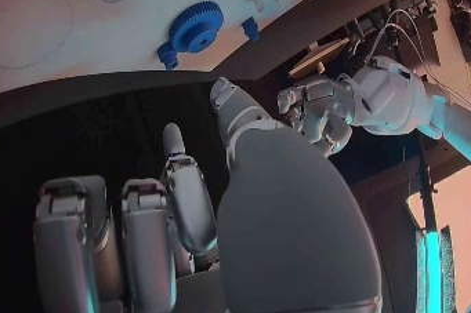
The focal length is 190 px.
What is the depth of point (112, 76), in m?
0.183
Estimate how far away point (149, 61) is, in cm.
20.0
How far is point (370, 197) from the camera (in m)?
2.157
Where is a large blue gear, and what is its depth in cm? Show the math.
Position in the image: (195, 29)
Opposite edges: (175, 49), (218, 6)
Size in pixels = √((218 − 175)² + (49 − 6)²) = 61 px
Real size ≈ 5.8 cm
Depth = focal length × real size / size in pixels = 190 × 5.8 / 61 = 18.1 cm
